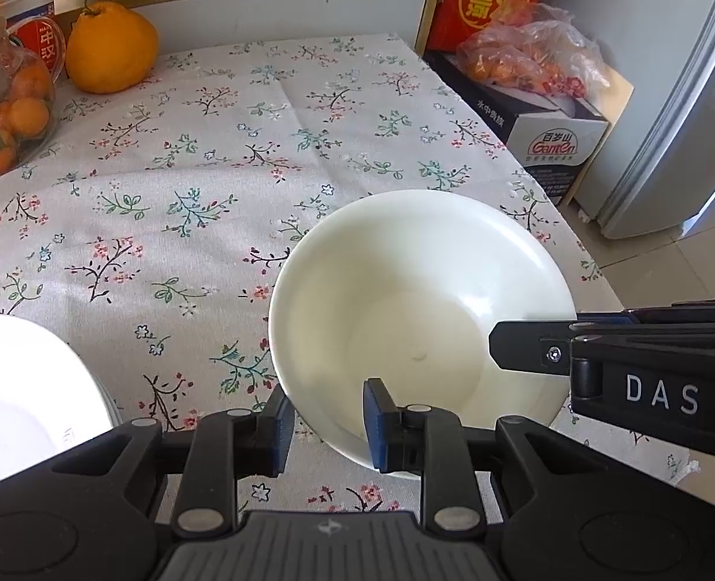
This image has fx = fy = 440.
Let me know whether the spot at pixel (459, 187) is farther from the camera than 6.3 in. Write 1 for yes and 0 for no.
1
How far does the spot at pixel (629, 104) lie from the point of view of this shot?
Looks like 63.1 cm.
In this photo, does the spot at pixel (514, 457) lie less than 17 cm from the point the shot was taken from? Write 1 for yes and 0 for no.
1
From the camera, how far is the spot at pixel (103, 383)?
Looks like 20.5 cm.
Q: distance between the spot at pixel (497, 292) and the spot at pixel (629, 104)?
72.3 cm
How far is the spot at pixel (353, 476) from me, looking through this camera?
I'd estimate 20.2 cm.
